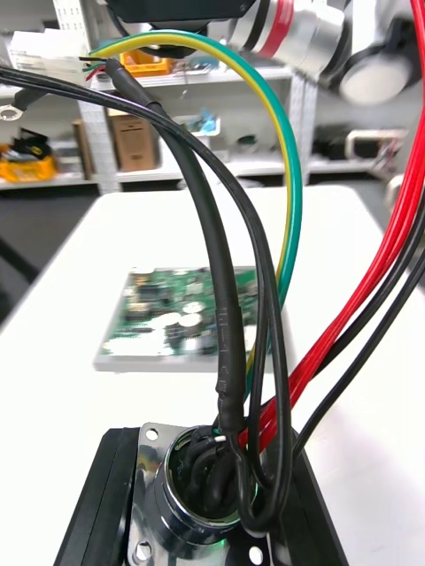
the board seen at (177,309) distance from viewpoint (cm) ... 39
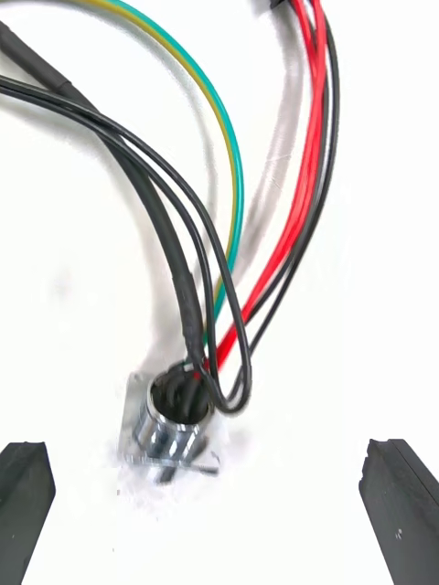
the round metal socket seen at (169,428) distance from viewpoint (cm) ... 11
